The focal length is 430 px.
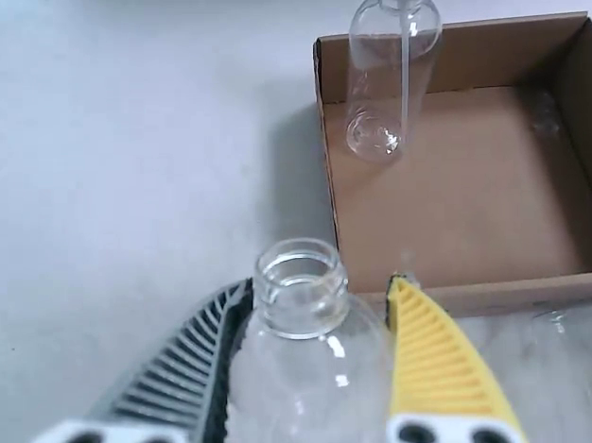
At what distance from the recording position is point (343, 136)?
0.902 ft

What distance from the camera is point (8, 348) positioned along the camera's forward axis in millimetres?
228

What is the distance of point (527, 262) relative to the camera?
0.225 meters

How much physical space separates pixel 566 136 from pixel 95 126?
0.300m

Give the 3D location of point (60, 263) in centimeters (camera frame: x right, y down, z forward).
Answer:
(-13.6, 2.4, 24.7)

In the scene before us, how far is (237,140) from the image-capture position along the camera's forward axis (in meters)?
0.276

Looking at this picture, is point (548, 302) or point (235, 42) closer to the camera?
point (548, 302)

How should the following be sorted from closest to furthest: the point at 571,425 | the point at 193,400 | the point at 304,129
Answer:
1. the point at 193,400
2. the point at 571,425
3. the point at 304,129

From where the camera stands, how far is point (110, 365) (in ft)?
0.721

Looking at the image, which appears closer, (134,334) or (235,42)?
(134,334)

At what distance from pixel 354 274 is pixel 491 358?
0.076 metres

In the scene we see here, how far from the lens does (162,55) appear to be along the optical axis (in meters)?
0.322

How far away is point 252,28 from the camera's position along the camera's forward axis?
32.8 cm

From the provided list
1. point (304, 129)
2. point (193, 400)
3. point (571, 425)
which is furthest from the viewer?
point (304, 129)

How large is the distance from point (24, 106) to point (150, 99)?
0.302 feet

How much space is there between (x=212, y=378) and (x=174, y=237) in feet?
0.547

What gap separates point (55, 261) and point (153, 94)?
0.426ft

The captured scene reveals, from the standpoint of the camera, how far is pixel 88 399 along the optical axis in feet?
0.702

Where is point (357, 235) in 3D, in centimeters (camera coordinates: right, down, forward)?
(3.4, 0.8, 23.7)

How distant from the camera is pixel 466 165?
10.03 inches

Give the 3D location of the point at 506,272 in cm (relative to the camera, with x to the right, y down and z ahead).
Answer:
(11.0, 2.7, 22.3)

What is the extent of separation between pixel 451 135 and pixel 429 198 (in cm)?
4.8

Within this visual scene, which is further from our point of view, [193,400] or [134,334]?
[134,334]
